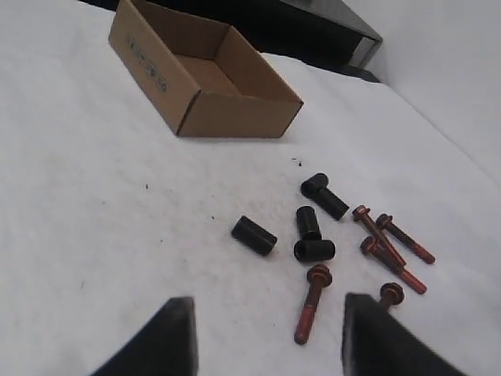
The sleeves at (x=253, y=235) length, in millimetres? Estimated 33mm.
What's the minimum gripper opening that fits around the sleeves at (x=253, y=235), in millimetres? It's about 18mm across.
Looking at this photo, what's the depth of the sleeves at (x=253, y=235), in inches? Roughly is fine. I'd say 14in.
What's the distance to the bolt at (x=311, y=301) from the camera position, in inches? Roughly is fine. That's 13in.
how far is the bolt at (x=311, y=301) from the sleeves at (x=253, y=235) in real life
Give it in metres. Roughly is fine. 0.06m
